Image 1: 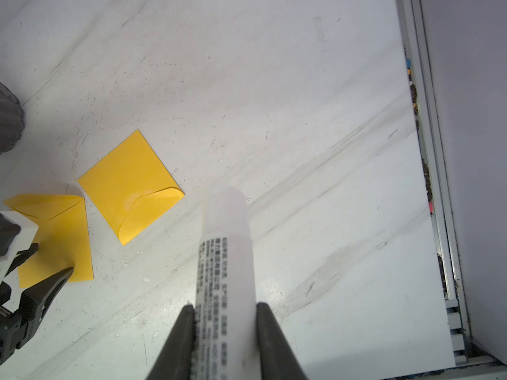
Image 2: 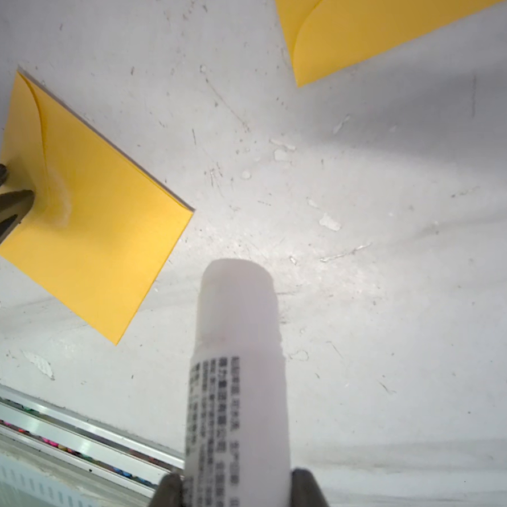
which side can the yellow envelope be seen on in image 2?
Left.

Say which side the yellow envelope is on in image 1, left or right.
Left.

